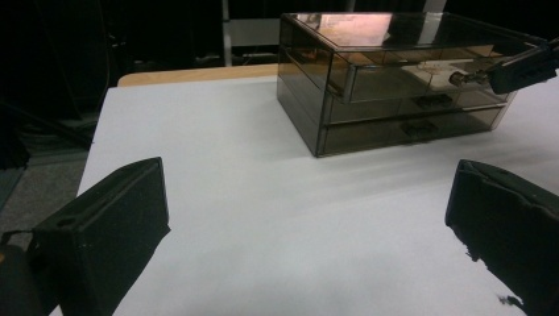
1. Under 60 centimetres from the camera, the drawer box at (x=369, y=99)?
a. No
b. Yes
b
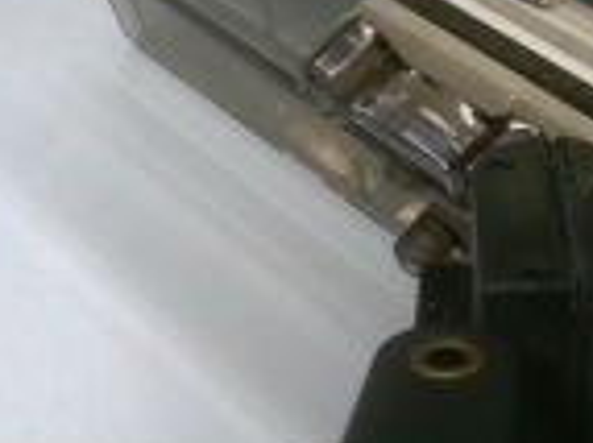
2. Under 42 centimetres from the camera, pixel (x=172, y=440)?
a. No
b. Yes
b
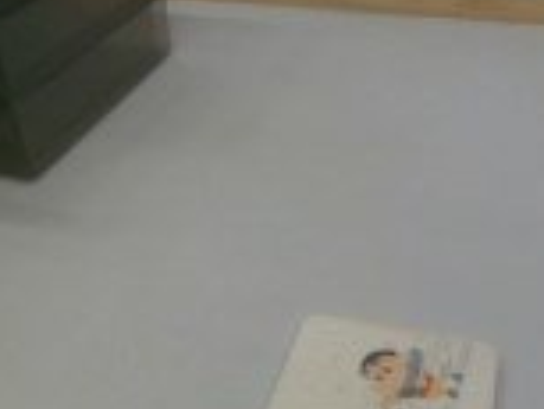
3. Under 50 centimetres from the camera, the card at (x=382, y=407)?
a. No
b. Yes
b
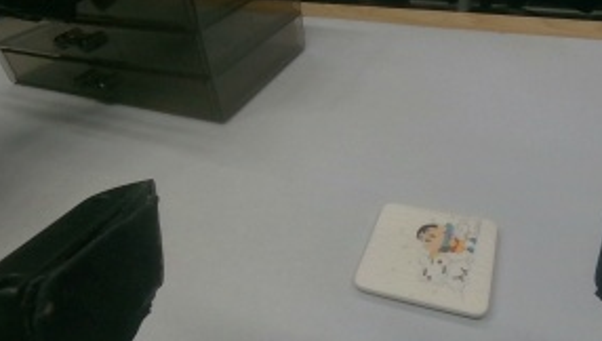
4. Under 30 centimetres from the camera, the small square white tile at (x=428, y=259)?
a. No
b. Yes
b
